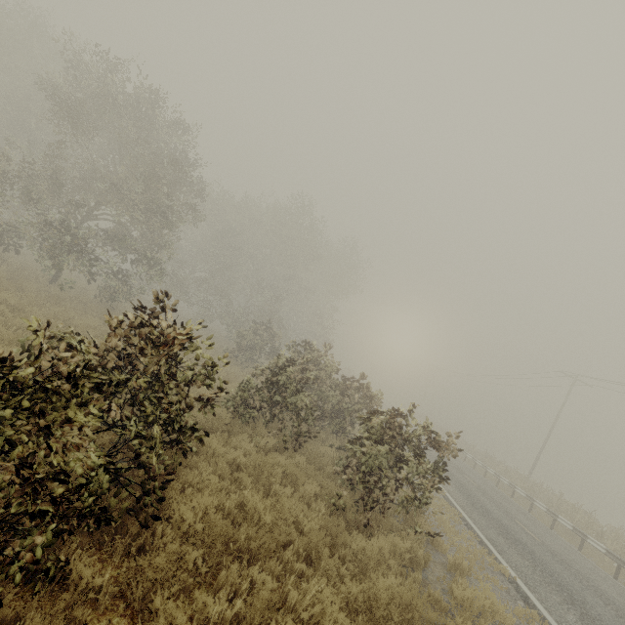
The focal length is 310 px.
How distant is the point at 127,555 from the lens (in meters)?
3.95

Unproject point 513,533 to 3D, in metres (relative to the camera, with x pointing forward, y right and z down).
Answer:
(11.83, 7.60, 8.37)

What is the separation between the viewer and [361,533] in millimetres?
6727

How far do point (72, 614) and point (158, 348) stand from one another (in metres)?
2.52

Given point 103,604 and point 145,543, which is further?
point 145,543

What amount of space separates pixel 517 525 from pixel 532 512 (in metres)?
9.27

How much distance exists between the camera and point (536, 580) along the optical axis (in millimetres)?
8492

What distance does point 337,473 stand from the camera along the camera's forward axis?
895 centimetres

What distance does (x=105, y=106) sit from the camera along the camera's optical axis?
14.1m

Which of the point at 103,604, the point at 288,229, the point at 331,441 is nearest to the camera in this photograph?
the point at 103,604

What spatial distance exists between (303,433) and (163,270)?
42.0ft

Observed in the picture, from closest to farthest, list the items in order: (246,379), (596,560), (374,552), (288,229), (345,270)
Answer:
(374,552) < (246,379) < (596,560) < (288,229) < (345,270)

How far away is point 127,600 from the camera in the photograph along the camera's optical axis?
3428 millimetres

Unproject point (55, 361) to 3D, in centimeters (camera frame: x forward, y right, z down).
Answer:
(304, -250, 48)

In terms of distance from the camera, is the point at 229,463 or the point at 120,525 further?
the point at 229,463

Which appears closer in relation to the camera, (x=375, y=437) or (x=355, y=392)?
(x=375, y=437)

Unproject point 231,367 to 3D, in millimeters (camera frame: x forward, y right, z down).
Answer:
(18219, -4697, 3217)

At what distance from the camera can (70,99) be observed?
14.6 meters

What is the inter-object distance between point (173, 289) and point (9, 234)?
43.6ft

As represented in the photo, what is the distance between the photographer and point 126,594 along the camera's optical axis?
11.4ft
